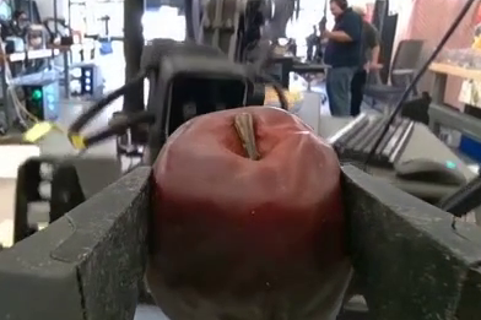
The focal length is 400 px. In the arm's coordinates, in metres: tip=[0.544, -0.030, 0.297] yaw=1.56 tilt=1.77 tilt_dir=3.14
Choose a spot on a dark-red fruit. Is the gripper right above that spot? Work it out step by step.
Dark-red fruit: at (246, 220)
Where the gripper would land: (246, 191)
Error right in the picture ≈ -0.002 m
Error up in the picture ≈ -0.019 m
Picture right, in the arm's axes = (cos(yaw), sin(yaw)) = (cos(1.56), sin(1.56)) = (0.011, 1.000)
Picture up, in the arm's axes = (-sin(yaw), cos(yaw)) = (-1.000, 0.011)
Move = error right × picture right + error up × picture up = -0.002 × (0.011, 1.000) + (-0.019) × (-1.000, 0.011) = (0.019, -0.002) m
New position = tip + move = (0.544, -0.030) + (0.019, -0.002) = (0.563, -0.032) m
Length of the move = √(0.019² + (-0.002)²) = 0.019 m
Lined up (within 0.02 m)? 0.019 < 0.02, so yes
